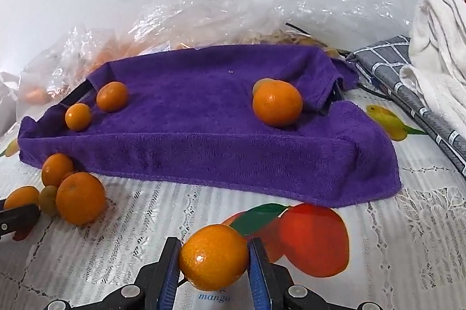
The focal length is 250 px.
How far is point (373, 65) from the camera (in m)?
0.222
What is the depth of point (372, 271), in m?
0.112
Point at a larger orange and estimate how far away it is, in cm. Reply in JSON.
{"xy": [214, 257], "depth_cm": 10.3}
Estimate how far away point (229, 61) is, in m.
0.300
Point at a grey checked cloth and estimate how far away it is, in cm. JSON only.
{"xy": [380, 61], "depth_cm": 22.1}
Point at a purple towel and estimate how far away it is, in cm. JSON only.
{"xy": [187, 125], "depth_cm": 22.8}
